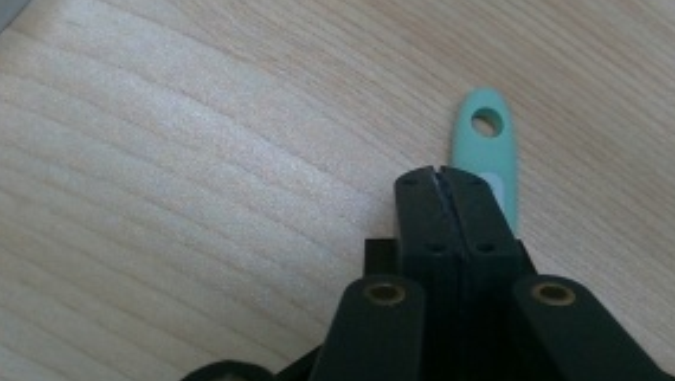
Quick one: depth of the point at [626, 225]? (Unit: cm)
The camera is 11.6cm from the point at [626, 225].
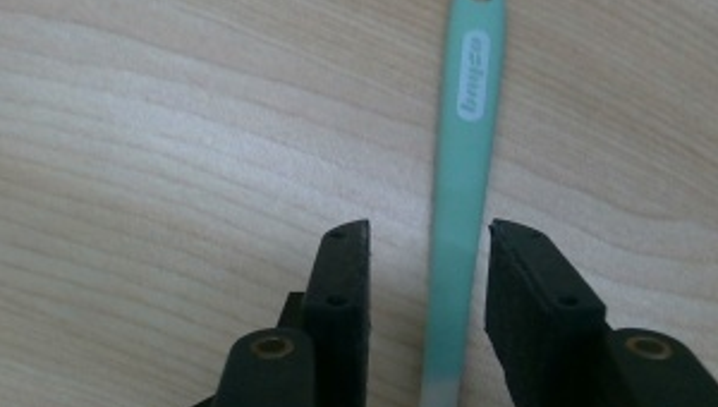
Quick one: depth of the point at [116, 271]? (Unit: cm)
The camera is 13.6cm from the point at [116, 271].
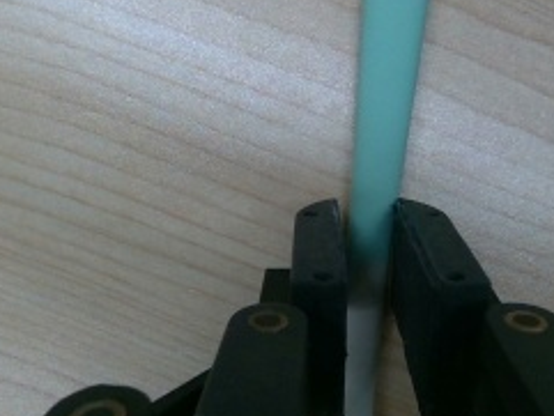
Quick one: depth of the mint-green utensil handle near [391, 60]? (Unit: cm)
The camera is 8.5cm from the mint-green utensil handle near [391, 60].
